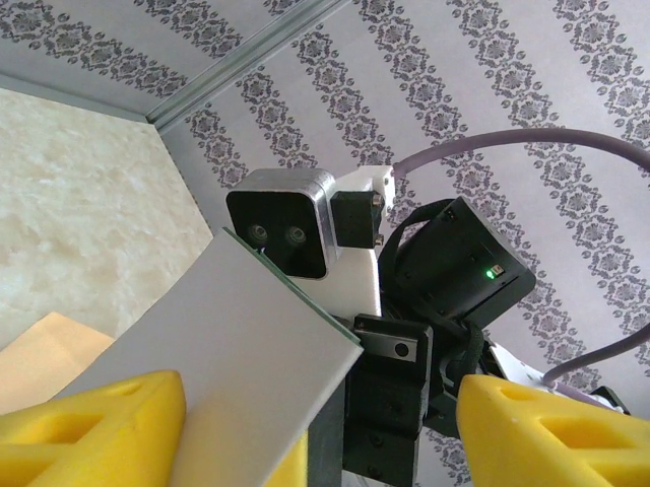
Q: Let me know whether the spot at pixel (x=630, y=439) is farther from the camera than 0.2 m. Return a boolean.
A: false
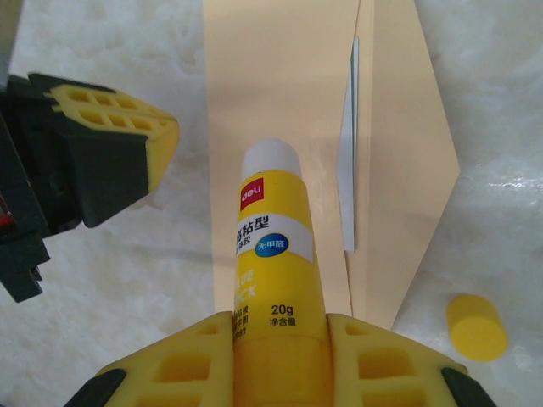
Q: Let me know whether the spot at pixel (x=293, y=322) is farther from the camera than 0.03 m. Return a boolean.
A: true
